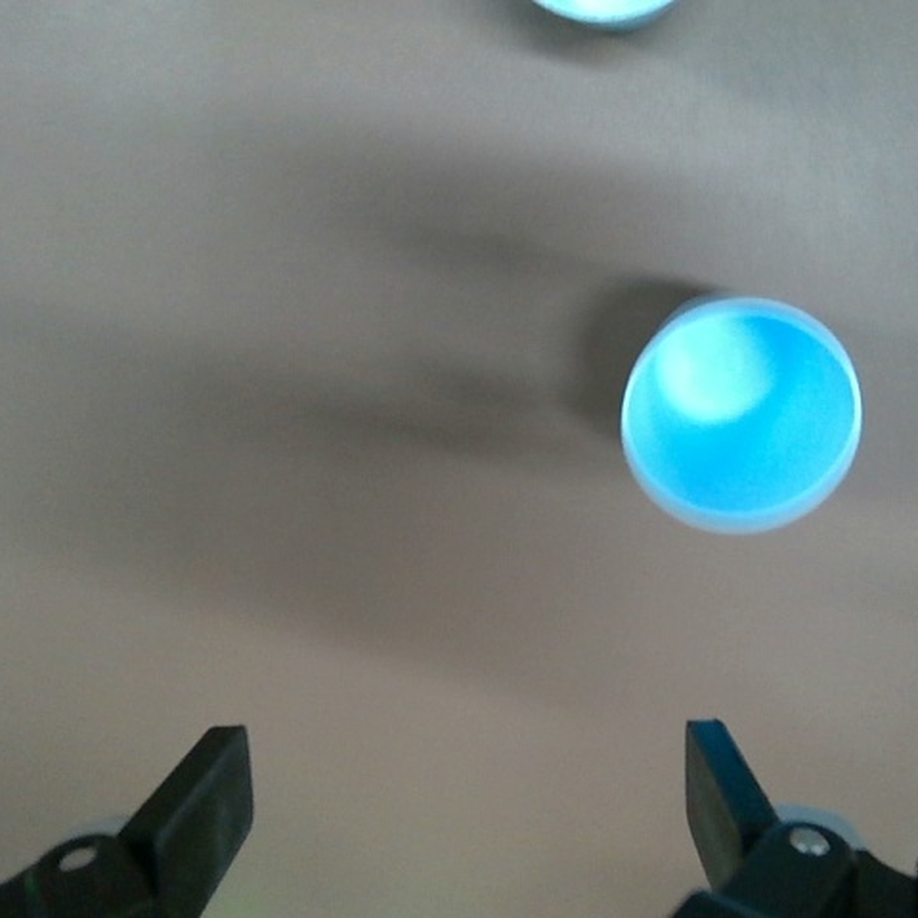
**Question:** the move, not forward, that aims the claw at the empty blue cup at (743,410)?
**Answer:** Right by 10.9 cm, then up by 6.4 cm

**Question:** Would moving the gripper 41 cm in its pointing direction leave it still before the empty blue cup at (743,410)? (Y/N)
**Answer:** N

